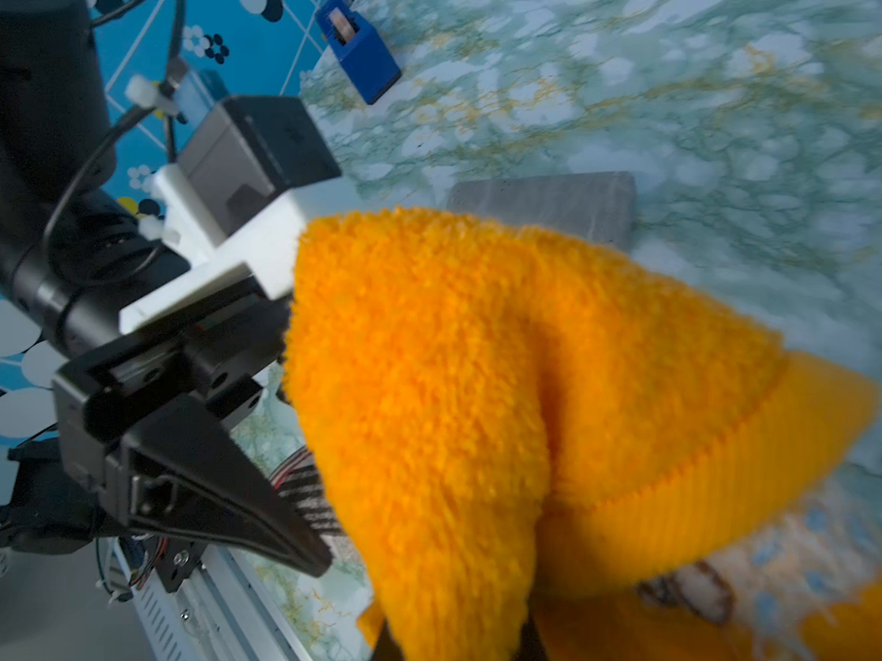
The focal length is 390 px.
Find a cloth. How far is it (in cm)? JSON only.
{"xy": [558, 426], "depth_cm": 5.8}
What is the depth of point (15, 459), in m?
0.351
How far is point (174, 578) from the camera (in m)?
0.391
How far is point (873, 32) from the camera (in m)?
0.285
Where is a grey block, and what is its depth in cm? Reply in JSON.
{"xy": [581, 205], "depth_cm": 29.9}
